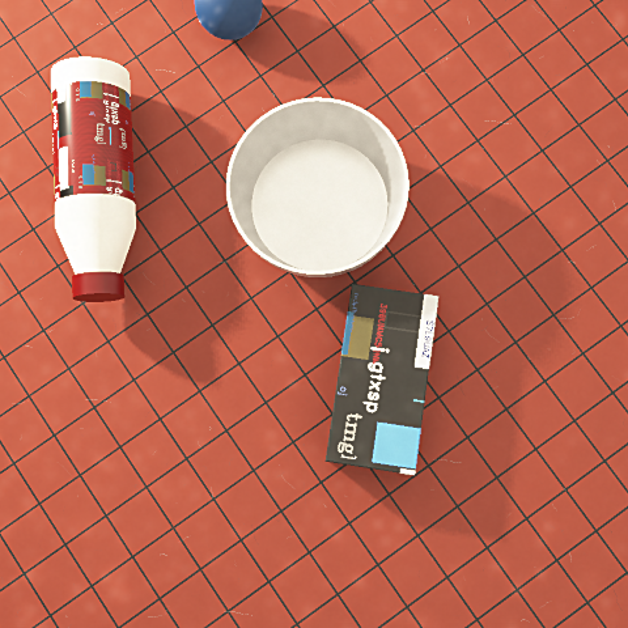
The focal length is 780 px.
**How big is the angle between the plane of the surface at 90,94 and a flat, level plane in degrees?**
16 degrees.

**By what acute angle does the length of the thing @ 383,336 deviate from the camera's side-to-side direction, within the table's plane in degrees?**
81 degrees.

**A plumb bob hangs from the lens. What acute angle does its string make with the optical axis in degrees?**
8 degrees.

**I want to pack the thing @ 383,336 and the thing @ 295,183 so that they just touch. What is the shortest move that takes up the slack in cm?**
0.7 centimetres.

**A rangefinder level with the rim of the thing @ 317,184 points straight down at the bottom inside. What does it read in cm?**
4.1 centimetres.

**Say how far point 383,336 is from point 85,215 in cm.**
18.6 centimetres.

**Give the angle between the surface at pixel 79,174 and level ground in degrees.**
5 degrees.

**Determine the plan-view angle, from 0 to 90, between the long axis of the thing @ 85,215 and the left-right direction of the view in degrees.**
86 degrees.

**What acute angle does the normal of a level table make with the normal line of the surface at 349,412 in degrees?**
0 degrees.

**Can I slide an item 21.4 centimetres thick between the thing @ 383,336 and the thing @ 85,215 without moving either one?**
No.

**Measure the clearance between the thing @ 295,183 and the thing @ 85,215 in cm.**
6.1 centimetres.

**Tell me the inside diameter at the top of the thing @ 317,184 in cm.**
10.1 centimetres.

